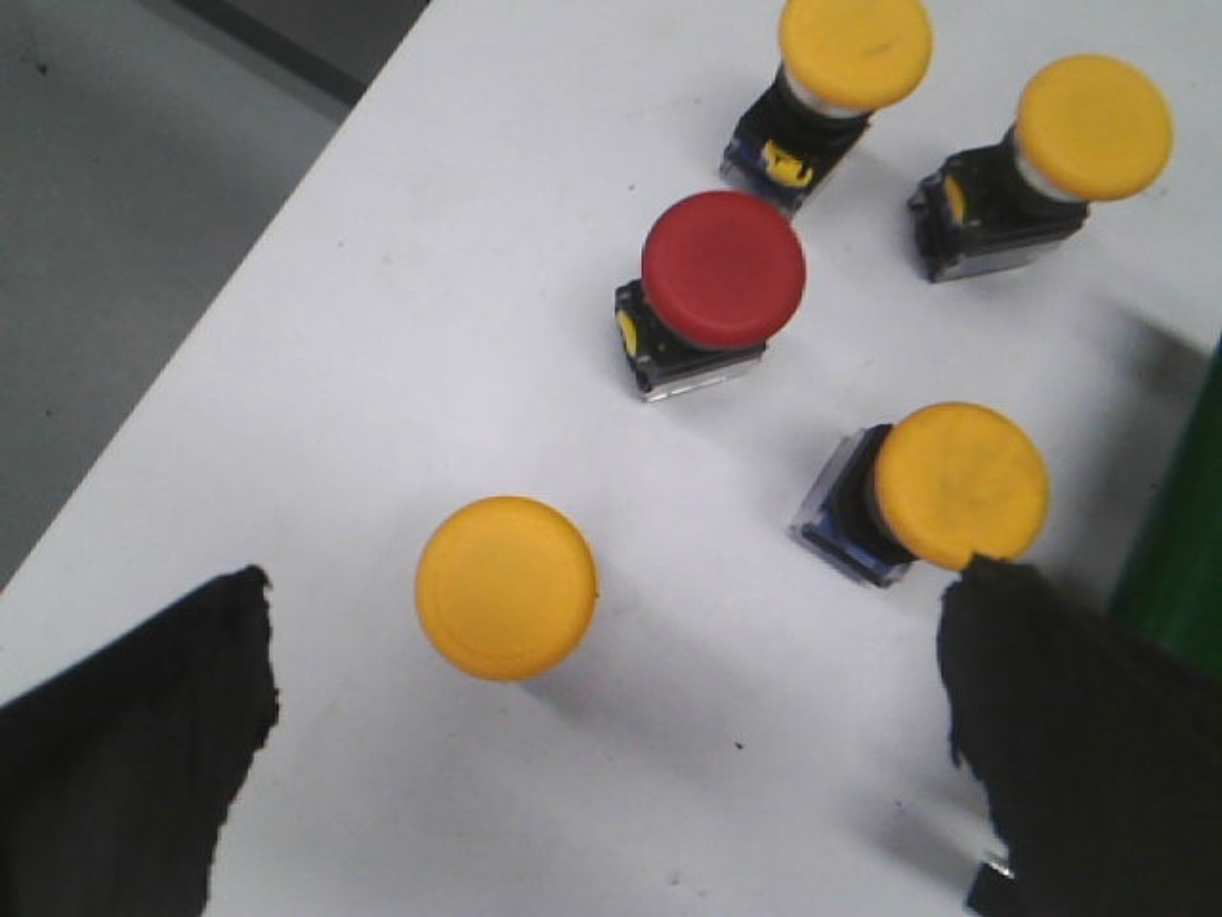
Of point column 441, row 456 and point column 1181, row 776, point column 1181, row 776 is higher.
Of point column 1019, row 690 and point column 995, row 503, point column 1019, row 690 is higher.
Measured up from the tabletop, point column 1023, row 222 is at 3.8 centimeters.
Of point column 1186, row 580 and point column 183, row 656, point column 1186, row 580 is lower.
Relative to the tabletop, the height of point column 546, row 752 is 0.0 centimeters.
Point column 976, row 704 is 17.8 centimeters above the tabletop.
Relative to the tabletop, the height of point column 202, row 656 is 18.6 centimeters.
